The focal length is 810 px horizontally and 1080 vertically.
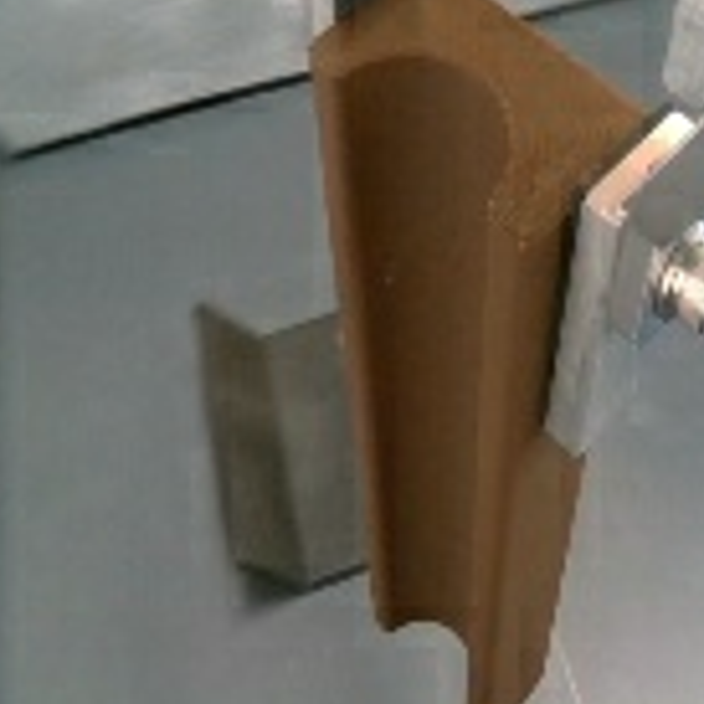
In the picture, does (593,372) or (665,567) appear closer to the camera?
(593,372)

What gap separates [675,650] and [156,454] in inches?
10.30

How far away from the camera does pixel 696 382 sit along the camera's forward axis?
403 millimetres

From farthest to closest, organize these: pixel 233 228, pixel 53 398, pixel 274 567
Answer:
pixel 233 228 > pixel 53 398 > pixel 274 567

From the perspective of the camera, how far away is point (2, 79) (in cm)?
54.7

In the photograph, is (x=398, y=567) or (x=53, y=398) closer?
(x=398, y=567)

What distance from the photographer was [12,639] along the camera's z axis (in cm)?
37.5

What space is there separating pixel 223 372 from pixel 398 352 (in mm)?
241

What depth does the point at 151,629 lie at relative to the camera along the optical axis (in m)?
0.370

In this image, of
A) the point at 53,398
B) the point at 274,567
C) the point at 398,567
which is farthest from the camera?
the point at 53,398

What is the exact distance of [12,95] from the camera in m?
0.547

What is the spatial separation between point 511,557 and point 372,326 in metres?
0.044

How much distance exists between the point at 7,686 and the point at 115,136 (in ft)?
0.955

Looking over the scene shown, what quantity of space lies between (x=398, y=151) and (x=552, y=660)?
0.248 metres

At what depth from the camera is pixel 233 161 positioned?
0.530 m

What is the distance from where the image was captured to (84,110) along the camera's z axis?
55.0 cm

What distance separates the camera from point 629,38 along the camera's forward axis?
0.554 m

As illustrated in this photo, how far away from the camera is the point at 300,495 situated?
1.273 feet

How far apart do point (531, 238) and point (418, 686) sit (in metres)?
0.263

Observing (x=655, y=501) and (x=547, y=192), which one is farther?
(x=655, y=501)

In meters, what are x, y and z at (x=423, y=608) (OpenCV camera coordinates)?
(0.022, 0.058, 0.237)

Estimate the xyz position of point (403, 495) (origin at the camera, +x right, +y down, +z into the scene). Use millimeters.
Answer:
(13, 28, 205)

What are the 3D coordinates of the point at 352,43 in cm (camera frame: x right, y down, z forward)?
(0.0, -3.7, 13.4)
